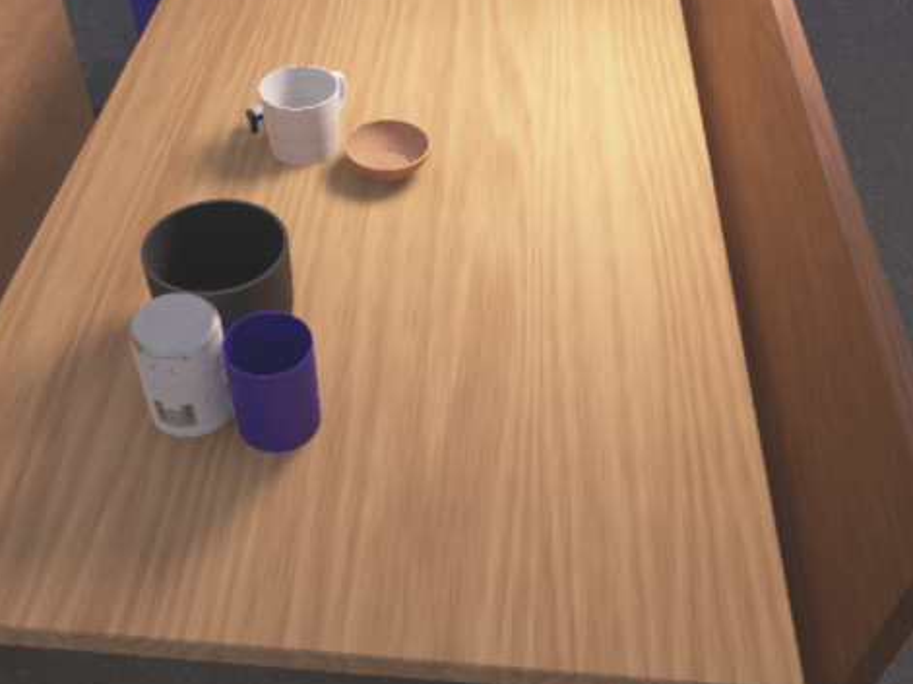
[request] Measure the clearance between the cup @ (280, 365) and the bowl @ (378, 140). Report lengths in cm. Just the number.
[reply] 29.2
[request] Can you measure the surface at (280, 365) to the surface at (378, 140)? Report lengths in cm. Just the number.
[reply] 37.4
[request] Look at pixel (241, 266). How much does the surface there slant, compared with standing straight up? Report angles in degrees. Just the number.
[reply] 6
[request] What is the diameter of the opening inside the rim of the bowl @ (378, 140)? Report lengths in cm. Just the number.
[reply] 9.1
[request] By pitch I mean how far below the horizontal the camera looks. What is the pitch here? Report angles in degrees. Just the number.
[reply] 46
